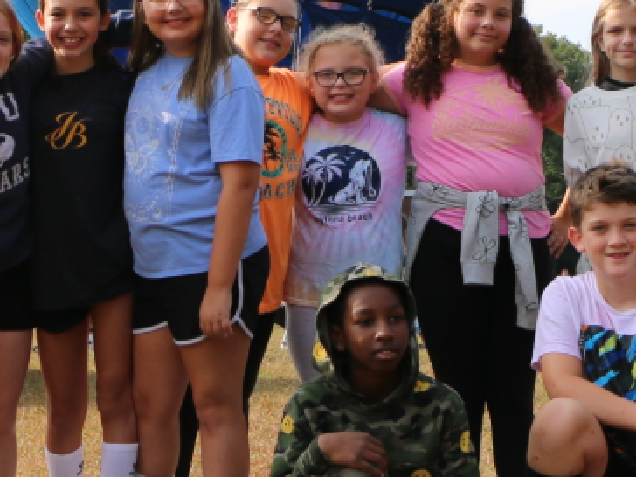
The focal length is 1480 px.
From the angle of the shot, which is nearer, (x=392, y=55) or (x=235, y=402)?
(x=235, y=402)

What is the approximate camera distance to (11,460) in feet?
13.3

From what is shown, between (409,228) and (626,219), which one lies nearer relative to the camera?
(626,219)

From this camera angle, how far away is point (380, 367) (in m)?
3.30

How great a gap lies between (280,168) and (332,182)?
0.51ft

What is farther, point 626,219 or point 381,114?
point 381,114

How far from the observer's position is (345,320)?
331 centimetres

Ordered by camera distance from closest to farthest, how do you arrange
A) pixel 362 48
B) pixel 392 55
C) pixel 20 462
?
pixel 362 48, pixel 20 462, pixel 392 55

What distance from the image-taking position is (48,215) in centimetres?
383

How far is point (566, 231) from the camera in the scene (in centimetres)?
414

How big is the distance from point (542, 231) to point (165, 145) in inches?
42.5

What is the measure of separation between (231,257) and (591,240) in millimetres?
894

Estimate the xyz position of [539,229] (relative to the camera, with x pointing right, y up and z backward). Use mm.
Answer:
(617, 25, -4108)

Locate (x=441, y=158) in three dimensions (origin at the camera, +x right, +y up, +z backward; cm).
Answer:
(34, 22, -410)

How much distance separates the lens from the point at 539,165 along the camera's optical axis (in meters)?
4.14

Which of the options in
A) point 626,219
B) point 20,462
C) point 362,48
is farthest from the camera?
point 20,462

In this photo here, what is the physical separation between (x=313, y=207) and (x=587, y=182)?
902 millimetres

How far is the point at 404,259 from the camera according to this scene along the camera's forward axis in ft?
13.6

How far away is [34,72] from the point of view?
153 inches

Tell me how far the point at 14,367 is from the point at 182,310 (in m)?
0.49

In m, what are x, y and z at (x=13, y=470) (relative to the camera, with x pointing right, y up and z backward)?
(-0.81, -0.62, -4.05)

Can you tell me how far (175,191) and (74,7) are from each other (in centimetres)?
53

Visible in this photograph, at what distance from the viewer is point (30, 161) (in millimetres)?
3853
